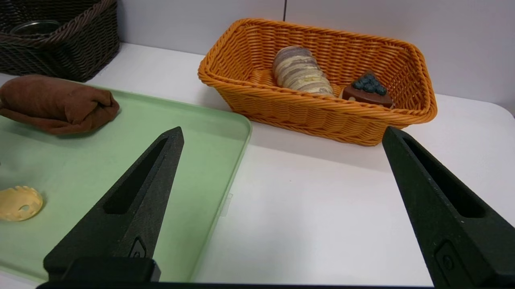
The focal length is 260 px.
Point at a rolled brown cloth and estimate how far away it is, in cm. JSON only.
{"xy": [56, 102], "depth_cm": 33.0}
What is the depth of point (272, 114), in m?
0.372
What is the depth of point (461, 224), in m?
0.066
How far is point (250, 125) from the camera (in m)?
0.378
